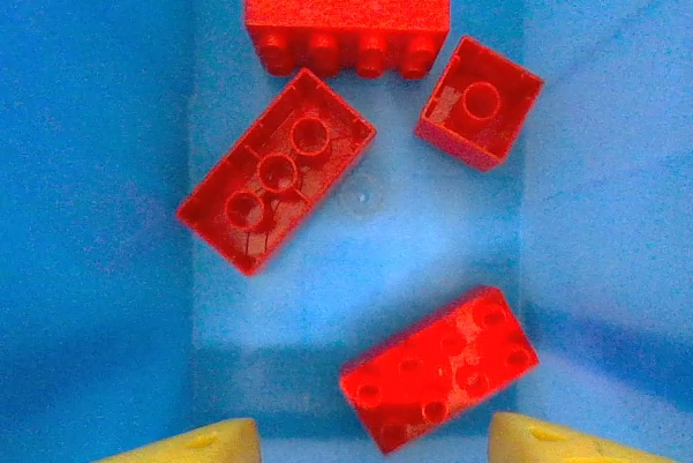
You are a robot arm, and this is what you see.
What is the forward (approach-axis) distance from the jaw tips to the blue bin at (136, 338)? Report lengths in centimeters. About 3.7 cm.
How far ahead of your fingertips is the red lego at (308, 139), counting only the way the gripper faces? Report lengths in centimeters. About 9.3 cm.
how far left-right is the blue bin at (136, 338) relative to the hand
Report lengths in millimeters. 67 mm to the left.
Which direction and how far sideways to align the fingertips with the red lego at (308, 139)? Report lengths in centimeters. 2.3 cm to the left.
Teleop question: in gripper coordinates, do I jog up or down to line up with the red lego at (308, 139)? Up.
